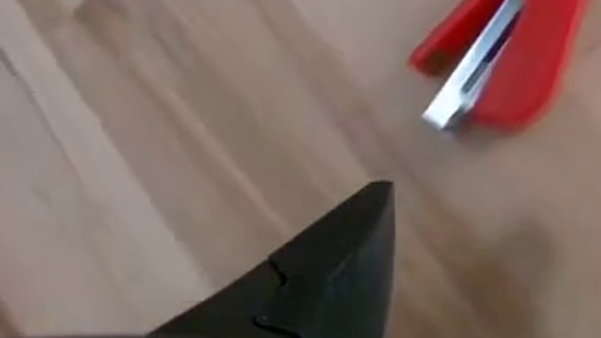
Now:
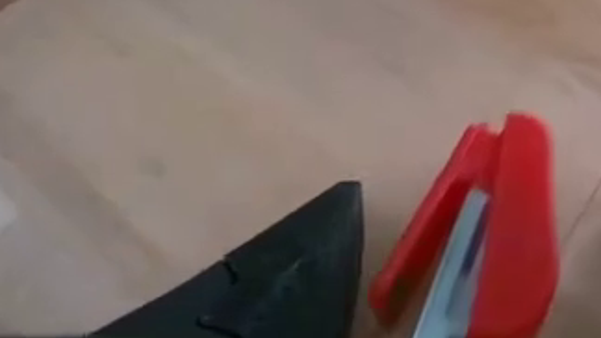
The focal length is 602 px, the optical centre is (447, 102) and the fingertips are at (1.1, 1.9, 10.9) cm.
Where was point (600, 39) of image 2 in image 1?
out of view
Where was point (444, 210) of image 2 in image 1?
[486, 4]
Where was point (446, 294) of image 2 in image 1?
[467, 73]
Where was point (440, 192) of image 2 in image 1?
out of view
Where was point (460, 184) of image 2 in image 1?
out of view
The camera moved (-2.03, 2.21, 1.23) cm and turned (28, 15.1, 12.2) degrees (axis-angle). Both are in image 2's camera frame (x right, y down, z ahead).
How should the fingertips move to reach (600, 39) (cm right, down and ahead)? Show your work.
Same point in image 1: out of view, so can't triangulate
Depth ≈ 13.2 cm
Right of the camera = (x - centre x) × depth / focal length = (600 - 447) × 13.2 / 602 = 3.4 cm
Down from the camera = (y - centre y) × depth / focal length = (39 - 102) × 13.2 / 602 = -1.4 cm
From the fingertips = (right, down, depth) - fingertips = (3.4, -1.4, 13.2) - (1.1, 1.9, 10.9) = (2.3, -3.3, 2.3) cm
Between the fingers? no
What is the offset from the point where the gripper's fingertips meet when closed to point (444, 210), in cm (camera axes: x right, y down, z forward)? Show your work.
Same point in image 1: (486, 4)
Lens distortion: small
With the camera's turn undone = (486, 4) rotated by (-28, -15.1, -12.2) degrees = (332, 319)
Shift in x = 332 - 444 = -112 px
Pixels from centre = 332 - 447 = -115 px
Depth = (focal length × move right - pixels from centre × move ahead) / shift = (602 × (-2.03) - (-115) × 1.23) / (-112) = (-1222.06 - (-141.45)) / (-112) = -1080.61 / (-112) = 9.6 cm
Right of the camera = (x - centre x) × depth / focal length = (444 - 447) × 9.6 / 602 = 0.0 cm
Down from the camera = (y - centre y) × depth / focal length = (210 - 102) × 9.6 / 602 = 1.7 cm
From the fingertips = (right, down, depth) - fingertips = (0.0, 1.7, 9.6) - (1.1, 1.9, 10.9) = (-1.1, -0.2, -1.3) cm
Between the fingers? yes
